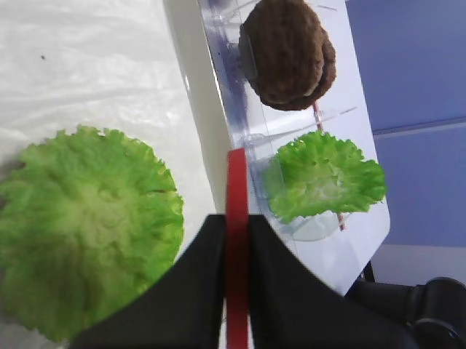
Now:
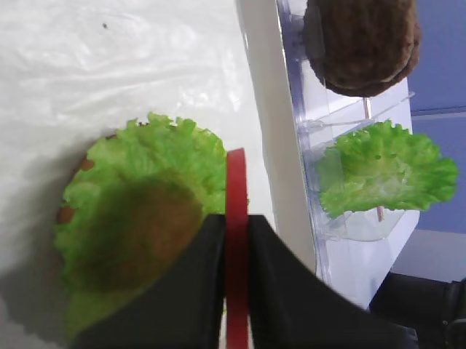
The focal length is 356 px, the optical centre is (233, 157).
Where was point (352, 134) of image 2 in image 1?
[290, 144]
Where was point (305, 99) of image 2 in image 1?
[248, 116]
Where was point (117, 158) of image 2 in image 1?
[47, 161]
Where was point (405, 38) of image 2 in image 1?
[313, 57]
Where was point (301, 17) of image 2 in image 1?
[236, 44]
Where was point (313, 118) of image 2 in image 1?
[256, 132]
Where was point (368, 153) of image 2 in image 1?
[306, 160]
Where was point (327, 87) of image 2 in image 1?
[264, 104]
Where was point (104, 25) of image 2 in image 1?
[42, 57]
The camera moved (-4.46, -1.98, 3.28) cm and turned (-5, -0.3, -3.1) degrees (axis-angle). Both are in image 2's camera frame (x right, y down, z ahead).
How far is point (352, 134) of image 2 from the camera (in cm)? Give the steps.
Same point in image 1: (290, 144)
Lens distortion: small
Corrected for the turn = (290, 144) rotated by (5, 0.3, 3.1) degrees = (294, 116)
Disparity in x = 294 - 352 = -58 px
Pixels from centre = 294 - 233 = 61 px
Depth = (focal length · move right - pixels from centre · move ahead) / disparity = (356 · (-4.46) - 61 · 3.28) / (-58) = (-1587.76 - 200.08) / (-58) = -1787.84 / (-58) = 30.8 cm
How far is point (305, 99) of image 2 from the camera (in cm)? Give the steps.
Same point in image 1: (248, 116)
Lens distortion: small
Corrected for the turn = (248, 116) rotated by (5, 0.3, 3.1) degrees = (253, 85)
Disparity in x = 253 - 305 = -52 px
Pixels from centre = 253 - 233 = 20 px
Depth = (focal length · move right - pixels from centre · move ahead) / disparity = (356 · (-4.46) - 20 · 3.28) / (-52) = (-1587.76 - 65.6) / (-52) = -1653.36 / (-52) = 31.8 cm
